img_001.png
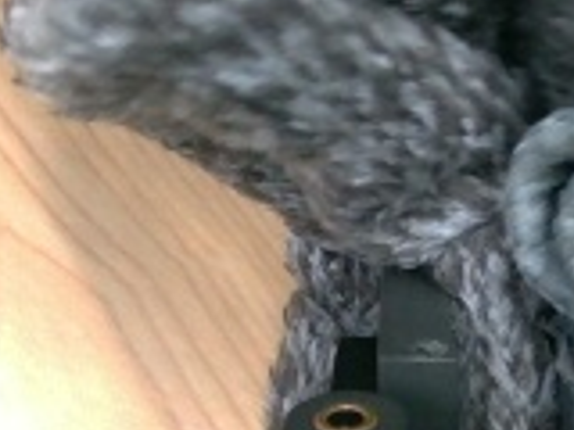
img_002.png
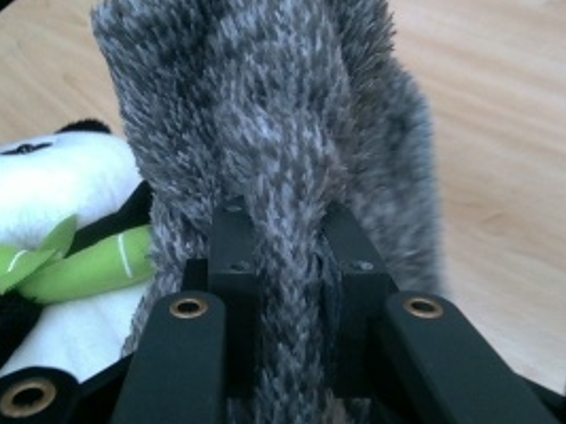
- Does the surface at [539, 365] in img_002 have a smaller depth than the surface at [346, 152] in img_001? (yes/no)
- no
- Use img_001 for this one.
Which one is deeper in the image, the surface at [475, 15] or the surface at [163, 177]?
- the surface at [163, 177]
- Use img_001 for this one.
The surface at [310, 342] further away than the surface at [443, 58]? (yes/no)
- yes
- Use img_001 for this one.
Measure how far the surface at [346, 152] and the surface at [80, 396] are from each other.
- 71 millimeters
